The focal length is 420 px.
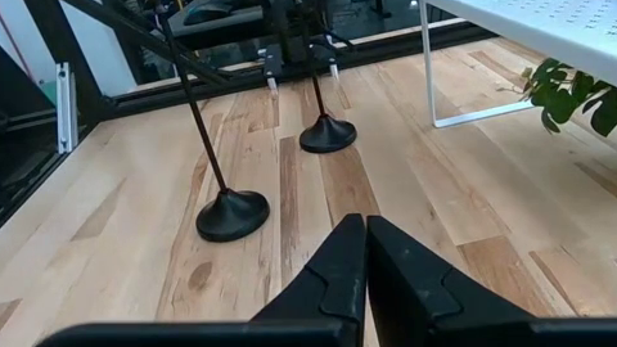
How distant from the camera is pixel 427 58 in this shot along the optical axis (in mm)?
446

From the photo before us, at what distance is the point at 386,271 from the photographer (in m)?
0.08

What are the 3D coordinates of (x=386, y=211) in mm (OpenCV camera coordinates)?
(69, 33, 366)

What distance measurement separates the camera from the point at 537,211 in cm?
32.6

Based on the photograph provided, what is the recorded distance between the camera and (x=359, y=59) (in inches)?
28.19

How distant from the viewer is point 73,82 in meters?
0.68

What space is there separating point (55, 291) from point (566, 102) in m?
0.46

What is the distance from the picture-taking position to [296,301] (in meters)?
0.06

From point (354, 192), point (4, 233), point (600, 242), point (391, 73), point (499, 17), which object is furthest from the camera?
point (391, 73)

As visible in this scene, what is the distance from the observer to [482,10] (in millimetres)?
275

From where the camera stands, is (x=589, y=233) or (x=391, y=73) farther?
(x=391, y=73)

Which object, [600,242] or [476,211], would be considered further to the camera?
[476,211]

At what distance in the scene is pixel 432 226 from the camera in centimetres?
33.8

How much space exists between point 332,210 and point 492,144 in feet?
0.60

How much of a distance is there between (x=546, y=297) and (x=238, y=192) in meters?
0.27

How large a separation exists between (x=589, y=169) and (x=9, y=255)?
0.56 metres

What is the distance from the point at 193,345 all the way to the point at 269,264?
314 millimetres

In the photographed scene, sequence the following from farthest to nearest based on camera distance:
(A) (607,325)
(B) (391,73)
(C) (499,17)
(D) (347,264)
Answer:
1. (B) (391,73)
2. (C) (499,17)
3. (D) (347,264)
4. (A) (607,325)

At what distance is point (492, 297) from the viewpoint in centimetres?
6.3

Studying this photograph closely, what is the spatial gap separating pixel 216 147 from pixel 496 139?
13.41 inches

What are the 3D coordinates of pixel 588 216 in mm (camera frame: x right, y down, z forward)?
(216, 33, 310)

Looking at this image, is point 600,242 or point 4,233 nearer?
point 600,242

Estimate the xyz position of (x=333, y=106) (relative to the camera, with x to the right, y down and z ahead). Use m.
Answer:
(0.036, -0.095, 0.585)
